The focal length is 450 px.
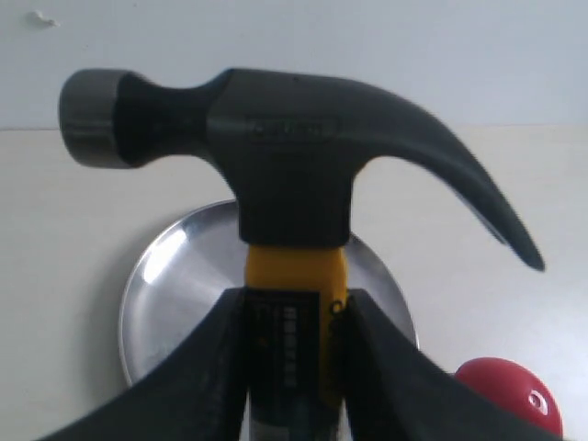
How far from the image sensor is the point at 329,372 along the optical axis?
10.6 centimetres

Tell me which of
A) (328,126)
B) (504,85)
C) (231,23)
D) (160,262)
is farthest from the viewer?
(504,85)

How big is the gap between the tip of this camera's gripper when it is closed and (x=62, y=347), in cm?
29.2

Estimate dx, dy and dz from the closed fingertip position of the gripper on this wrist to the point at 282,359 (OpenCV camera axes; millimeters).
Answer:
(-4, 5, -15)

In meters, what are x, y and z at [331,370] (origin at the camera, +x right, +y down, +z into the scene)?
(0.009, 0.040, 0.106)

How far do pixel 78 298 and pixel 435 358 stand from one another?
0.32 meters

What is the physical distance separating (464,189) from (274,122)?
0.147 ft

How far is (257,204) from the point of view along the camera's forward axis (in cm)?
9.8

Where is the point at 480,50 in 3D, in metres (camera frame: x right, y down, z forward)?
(0.243, -0.193, 0.589)

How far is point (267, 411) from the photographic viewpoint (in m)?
0.11

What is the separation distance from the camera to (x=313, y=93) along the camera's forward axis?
93 mm

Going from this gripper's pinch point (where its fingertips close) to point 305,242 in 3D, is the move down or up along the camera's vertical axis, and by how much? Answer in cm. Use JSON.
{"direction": "up", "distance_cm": 2.3}

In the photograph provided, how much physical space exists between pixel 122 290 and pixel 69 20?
0.24 m

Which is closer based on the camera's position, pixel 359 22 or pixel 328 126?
pixel 328 126

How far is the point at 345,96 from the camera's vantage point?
0.305ft

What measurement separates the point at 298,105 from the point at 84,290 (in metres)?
0.34

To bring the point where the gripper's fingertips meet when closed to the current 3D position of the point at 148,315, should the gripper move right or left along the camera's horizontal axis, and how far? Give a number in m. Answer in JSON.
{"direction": "left", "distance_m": 0.119}

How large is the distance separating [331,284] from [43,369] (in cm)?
31.0

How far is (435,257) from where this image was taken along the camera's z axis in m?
0.52

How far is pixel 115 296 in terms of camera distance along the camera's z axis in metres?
0.38

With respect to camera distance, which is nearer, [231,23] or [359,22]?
[231,23]

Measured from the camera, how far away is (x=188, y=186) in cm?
48.0

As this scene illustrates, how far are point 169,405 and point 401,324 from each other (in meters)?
0.40

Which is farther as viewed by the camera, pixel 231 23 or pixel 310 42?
pixel 310 42

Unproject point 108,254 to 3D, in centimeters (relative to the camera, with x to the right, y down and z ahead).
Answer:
(-16.2, 4.8, 40.2)

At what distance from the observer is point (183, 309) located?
384 mm

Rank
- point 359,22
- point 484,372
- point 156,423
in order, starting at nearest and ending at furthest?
point 156,423, point 484,372, point 359,22
